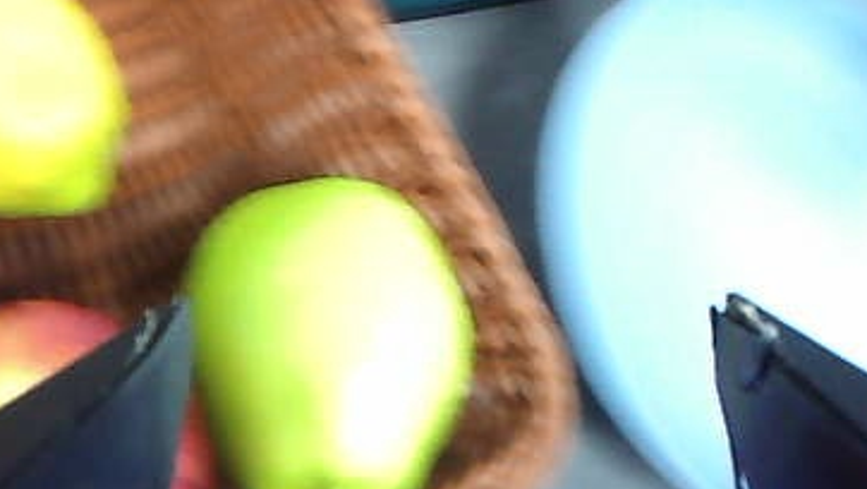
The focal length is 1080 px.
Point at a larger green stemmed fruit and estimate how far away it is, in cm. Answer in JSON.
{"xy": [334, 334], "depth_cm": 24.9}
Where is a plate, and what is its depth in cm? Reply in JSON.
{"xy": [743, 113], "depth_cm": 49.3}
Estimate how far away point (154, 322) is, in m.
0.12
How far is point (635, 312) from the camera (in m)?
0.41
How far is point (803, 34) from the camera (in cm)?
50.4
